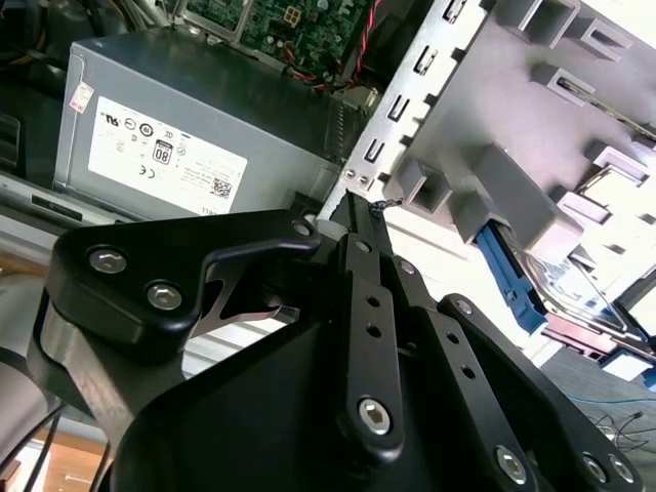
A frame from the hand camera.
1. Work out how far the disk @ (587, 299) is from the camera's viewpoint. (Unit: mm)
Approx. 301 mm
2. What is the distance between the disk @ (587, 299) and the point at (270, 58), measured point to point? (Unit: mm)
Approx. 305 mm
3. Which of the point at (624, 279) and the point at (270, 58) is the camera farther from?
The point at (624, 279)
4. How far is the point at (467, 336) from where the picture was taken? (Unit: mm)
Approx. 108 mm
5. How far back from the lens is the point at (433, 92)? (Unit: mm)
Approx. 339 mm
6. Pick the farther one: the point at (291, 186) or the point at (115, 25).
The point at (115, 25)
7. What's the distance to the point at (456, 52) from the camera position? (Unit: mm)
Approx. 321 mm
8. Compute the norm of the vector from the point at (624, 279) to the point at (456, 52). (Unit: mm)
Approx. 309 mm
